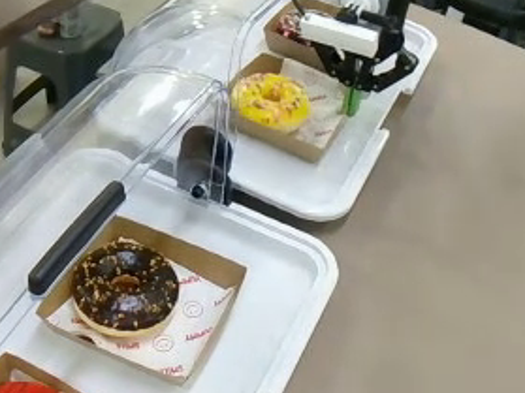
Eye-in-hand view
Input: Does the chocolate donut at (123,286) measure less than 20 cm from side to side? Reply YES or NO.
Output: YES
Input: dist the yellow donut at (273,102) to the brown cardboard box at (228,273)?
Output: approx. 25.0 cm
